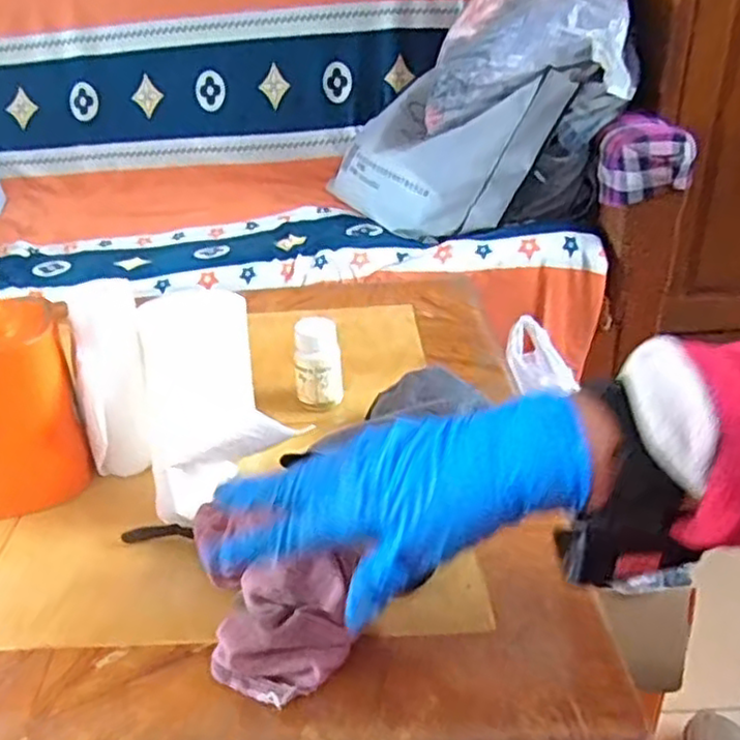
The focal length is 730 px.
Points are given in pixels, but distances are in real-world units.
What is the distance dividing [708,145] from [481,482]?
1.220m

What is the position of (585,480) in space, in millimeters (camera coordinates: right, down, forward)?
(103, 53, 362)

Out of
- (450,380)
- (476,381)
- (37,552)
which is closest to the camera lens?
(37,552)

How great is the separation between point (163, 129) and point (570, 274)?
93.9 centimetres

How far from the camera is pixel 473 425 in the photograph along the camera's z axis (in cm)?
39.8

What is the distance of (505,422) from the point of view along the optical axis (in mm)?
391

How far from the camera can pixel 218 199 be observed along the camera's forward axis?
5.163 feet

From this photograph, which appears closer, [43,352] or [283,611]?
[283,611]

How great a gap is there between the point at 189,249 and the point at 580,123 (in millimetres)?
726

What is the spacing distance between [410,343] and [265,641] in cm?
43.4

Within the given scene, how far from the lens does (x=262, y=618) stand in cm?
43.0

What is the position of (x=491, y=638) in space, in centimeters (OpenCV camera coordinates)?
(7.2, 16.2, 45.3)

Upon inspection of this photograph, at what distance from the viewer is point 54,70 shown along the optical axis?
1531 millimetres

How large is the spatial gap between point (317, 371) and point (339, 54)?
1.113m

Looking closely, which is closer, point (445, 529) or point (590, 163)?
point (445, 529)

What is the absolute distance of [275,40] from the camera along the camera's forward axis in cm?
152.7

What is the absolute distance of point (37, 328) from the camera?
54.6 centimetres

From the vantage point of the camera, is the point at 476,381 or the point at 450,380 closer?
the point at 450,380

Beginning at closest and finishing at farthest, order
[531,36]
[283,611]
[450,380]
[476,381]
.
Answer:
[283,611] → [450,380] → [476,381] → [531,36]

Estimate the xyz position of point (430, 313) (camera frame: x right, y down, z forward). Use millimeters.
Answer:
(69, -67, 863)

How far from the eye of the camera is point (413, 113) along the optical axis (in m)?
1.471

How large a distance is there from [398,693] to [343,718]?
0.116ft

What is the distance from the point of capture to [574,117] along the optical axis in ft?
4.161
